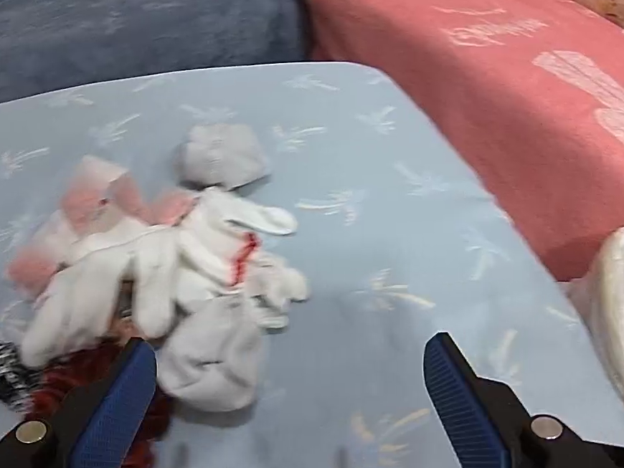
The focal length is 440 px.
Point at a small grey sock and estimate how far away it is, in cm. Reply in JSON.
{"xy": [219, 154], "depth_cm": 29.3}
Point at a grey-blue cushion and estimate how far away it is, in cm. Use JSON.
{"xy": [167, 11], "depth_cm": 59.0}
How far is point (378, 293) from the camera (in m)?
0.281
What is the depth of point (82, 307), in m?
0.208
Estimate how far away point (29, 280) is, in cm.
24.0
